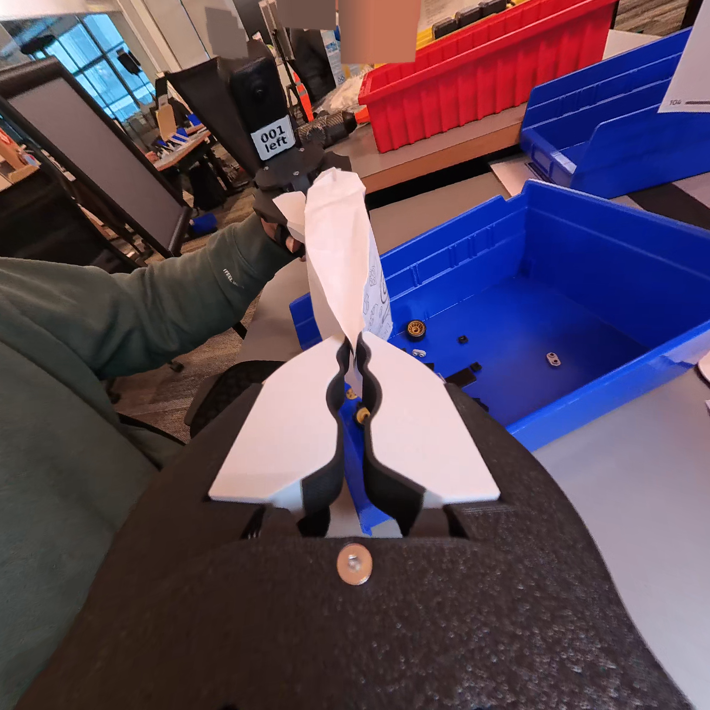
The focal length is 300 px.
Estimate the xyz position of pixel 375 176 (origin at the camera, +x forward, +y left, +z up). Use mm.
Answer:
(567, -38, 340)

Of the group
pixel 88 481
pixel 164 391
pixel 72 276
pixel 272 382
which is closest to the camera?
pixel 272 382

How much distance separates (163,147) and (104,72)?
351.7 centimetres

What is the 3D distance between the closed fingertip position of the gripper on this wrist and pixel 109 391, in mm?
2290

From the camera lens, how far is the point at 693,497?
194 mm

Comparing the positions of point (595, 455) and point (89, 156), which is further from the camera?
point (89, 156)

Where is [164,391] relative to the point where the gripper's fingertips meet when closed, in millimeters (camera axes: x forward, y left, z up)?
(1580, 1103, -217)

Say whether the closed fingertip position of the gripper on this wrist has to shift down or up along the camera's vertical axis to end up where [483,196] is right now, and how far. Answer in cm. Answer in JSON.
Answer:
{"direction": "up", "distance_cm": 26.2}

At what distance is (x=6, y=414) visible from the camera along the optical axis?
0.829 ft

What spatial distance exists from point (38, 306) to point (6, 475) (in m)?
0.183

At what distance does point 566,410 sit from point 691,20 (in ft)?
11.608

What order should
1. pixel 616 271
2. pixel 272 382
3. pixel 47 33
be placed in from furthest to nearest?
1. pixel 47 33
2. pixel 616 271
3. pixel 272 382

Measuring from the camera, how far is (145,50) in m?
4.737

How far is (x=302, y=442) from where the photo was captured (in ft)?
0.249

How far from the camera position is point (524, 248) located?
346mm

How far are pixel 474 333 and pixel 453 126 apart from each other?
486 millimetres

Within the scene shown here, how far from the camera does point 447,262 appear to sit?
329 millimetres

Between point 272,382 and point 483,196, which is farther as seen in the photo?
point 483,196

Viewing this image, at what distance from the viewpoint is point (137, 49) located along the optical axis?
473.3 cm

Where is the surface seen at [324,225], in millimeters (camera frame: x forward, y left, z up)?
(146, 15, 64)

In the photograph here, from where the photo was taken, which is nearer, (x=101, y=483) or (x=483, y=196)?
(x=101, y=483)

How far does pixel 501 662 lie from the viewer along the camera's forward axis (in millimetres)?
40

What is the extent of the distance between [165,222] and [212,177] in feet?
12.100

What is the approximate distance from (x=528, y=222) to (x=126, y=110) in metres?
6.741

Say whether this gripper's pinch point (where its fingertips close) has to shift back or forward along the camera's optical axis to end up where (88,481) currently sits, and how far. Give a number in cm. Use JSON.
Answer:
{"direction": "forward", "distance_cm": 13.6}

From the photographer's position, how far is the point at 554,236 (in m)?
0.302

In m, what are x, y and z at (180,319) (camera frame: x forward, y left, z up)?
(0.396, 0.232, 0.047)
